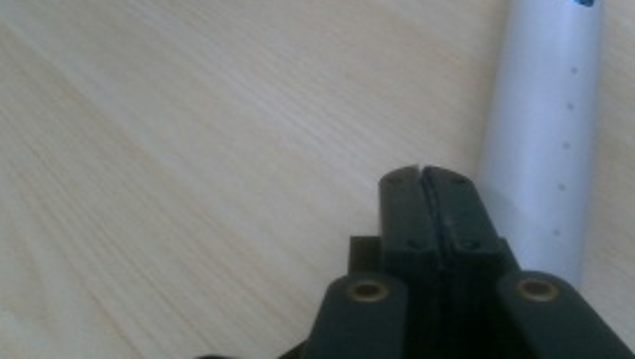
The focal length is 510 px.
What depth would a depth sensor at the camera report for the surface at [300, 89]? I need it in m. Answer: 0.154 meters
Camera distance of the surface at [485, 5]? I need it in m. Answer: 0.153 meters
distance from camera to the surface at [348, 188]? I need it in m. Answer: 0.138 meters
Distance of the surface at [22, 140] from camera < 0.09 meters? Return a boolean. Answer: false
What's the z-distance of the surface at [534, 47] from the camera? I need it in m. Answer: 0.129 meters
